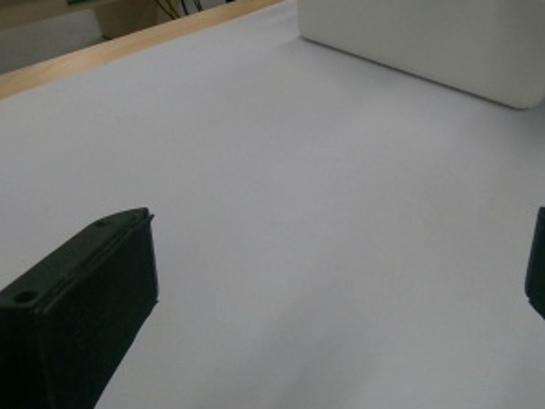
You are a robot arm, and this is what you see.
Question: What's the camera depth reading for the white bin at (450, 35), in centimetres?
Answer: 33.8cm

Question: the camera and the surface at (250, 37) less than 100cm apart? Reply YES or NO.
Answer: YES

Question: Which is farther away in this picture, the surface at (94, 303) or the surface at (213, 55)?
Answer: the surface at (213, 55)

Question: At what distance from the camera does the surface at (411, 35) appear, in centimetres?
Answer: 36.1cm

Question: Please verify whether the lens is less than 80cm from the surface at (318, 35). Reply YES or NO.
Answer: YES

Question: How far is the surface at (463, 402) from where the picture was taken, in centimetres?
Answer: 16.7cm

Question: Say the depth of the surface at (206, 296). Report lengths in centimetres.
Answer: 20.9cm

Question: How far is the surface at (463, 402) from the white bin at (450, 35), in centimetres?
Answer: 30.0cm

